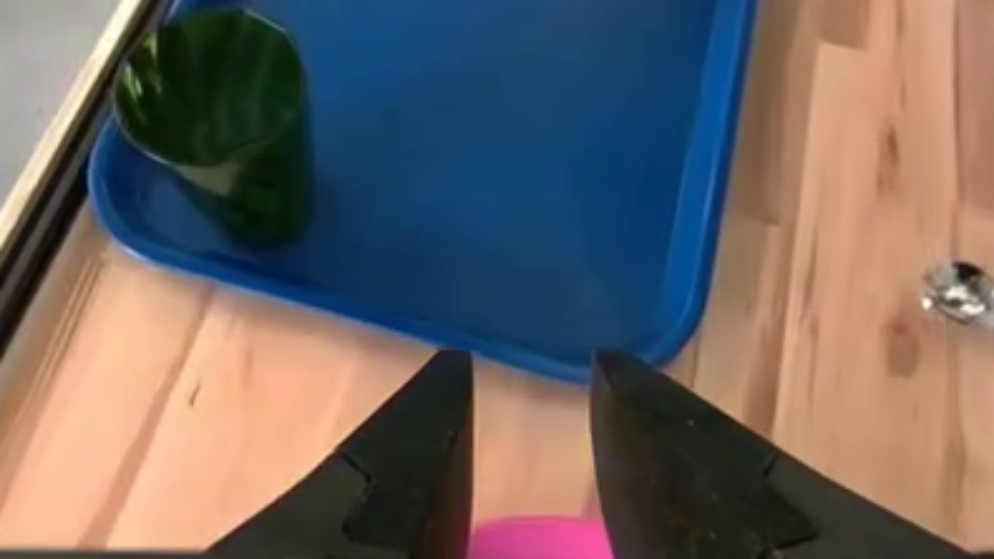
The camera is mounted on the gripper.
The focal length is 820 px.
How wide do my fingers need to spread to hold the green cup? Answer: 10.7 cm
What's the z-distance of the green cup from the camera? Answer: 42.0 cm
